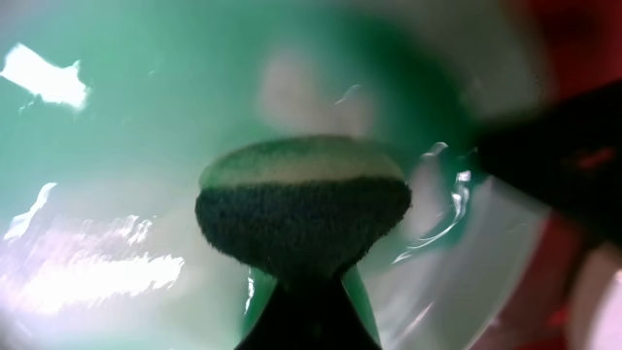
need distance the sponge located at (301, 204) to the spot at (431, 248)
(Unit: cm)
6.3
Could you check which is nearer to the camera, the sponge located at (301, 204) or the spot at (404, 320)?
sponge located at (301, 204)
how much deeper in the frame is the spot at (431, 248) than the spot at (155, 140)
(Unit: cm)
3.8
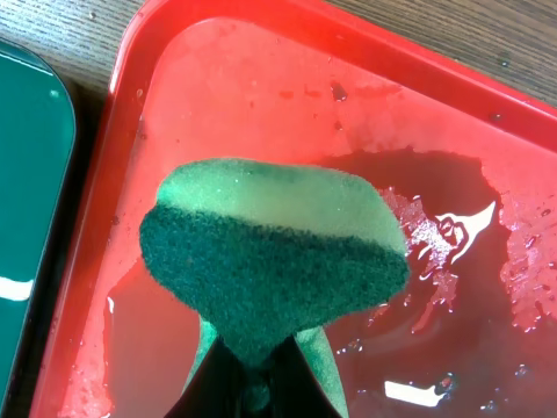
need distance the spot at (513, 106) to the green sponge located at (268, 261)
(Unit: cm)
17.3
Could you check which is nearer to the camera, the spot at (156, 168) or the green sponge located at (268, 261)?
green sponge located at (268, 261)
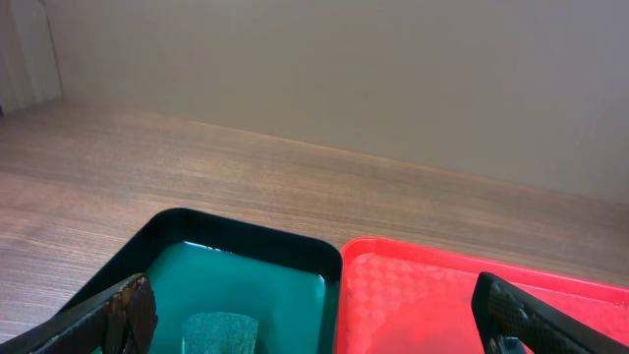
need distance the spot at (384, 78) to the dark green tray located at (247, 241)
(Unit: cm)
38.7
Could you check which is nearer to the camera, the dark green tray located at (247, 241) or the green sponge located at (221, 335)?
green sponge
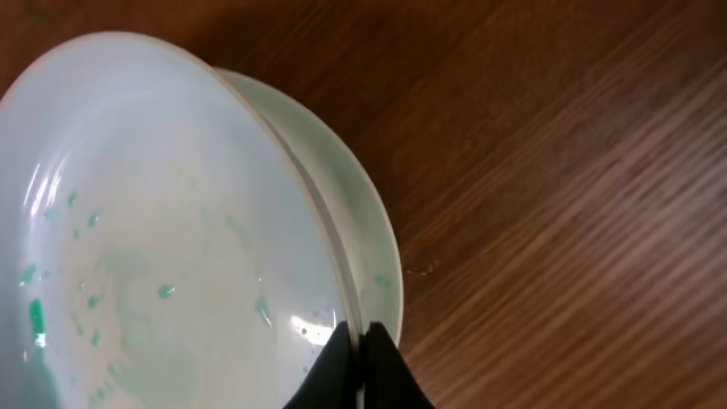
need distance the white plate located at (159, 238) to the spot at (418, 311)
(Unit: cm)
11.0
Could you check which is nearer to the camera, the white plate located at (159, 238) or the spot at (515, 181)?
white plate located at (159, 238)
